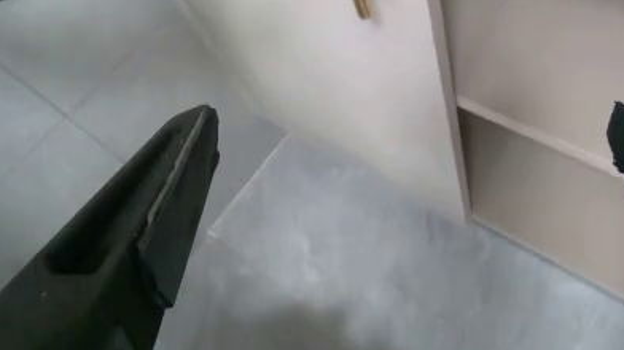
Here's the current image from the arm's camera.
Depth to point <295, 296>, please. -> roughly 91.8 centimeters
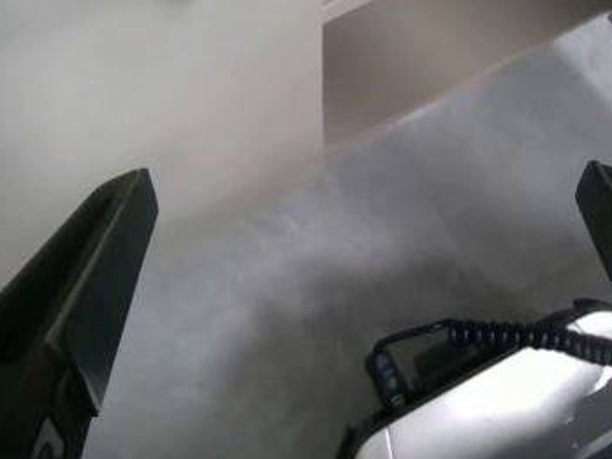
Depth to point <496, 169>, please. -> roughly 71.4 centimeters
